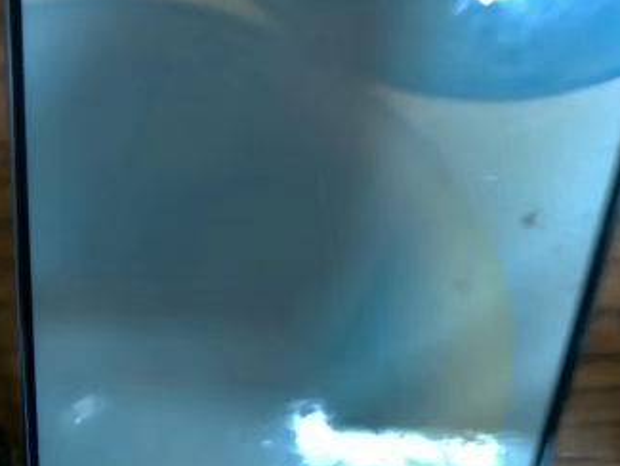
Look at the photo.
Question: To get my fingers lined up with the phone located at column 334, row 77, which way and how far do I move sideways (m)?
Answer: Right by 0.003 meters.

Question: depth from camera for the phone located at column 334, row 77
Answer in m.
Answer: Around 0.071 meters.

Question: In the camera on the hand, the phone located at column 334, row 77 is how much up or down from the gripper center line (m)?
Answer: Up by 0.057 meters.

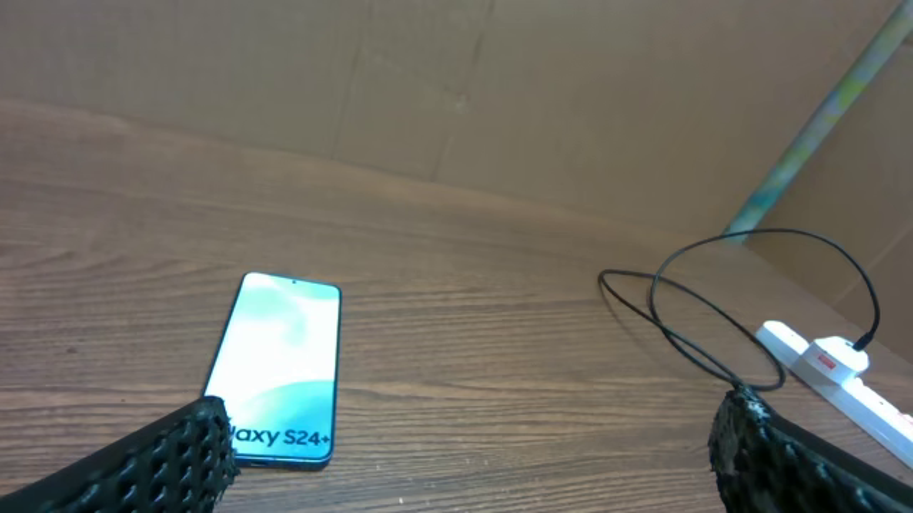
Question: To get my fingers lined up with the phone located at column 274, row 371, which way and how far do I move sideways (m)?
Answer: Left by 0.112 meters.

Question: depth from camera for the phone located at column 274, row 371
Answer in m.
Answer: Around 0.285 meters.

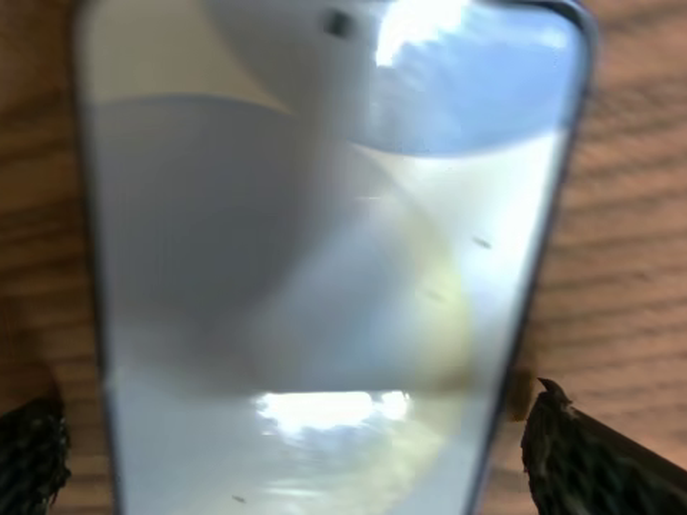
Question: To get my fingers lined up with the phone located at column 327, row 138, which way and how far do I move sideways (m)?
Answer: Right by 0.009 meters.

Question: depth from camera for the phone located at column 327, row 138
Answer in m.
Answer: Around 0.077 meters.

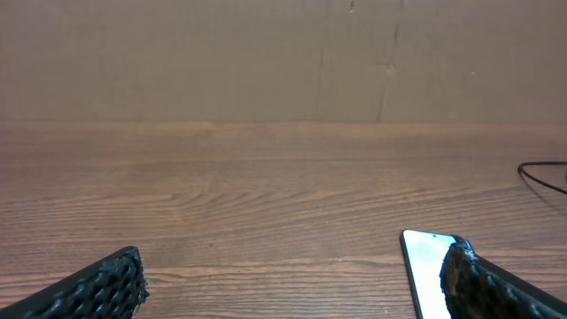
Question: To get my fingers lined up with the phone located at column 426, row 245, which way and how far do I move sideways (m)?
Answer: Right by 0.161 meters.

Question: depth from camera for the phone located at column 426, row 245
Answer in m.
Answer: Around 0.322 meters.

